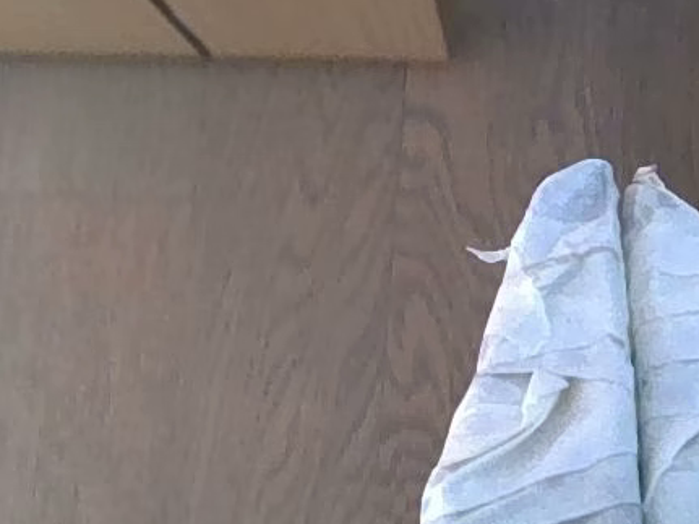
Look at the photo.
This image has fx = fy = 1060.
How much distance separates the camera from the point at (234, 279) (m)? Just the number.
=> 0.711
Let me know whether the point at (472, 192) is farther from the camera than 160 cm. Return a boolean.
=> false
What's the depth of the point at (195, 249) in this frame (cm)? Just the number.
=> 71.7
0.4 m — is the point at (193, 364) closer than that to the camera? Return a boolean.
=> false
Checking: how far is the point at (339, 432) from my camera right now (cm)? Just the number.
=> 68.9
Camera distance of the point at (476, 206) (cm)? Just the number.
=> 69.4
